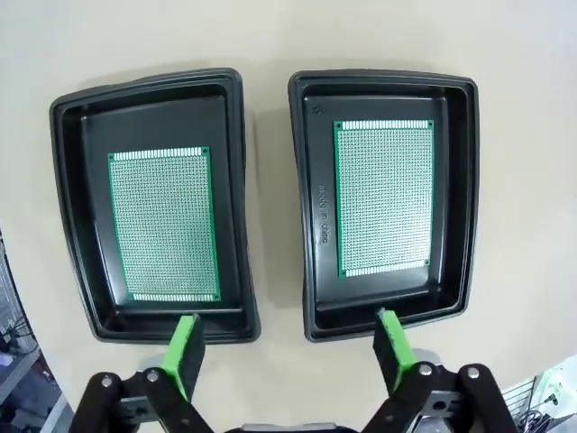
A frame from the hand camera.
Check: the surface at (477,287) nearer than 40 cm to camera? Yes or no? yes
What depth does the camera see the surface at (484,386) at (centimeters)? 7.9 cm
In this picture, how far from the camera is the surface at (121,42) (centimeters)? 19.3 cm
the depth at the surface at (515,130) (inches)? 9.2 in
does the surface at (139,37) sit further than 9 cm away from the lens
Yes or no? yes
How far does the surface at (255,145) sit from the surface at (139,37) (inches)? 4.8 in
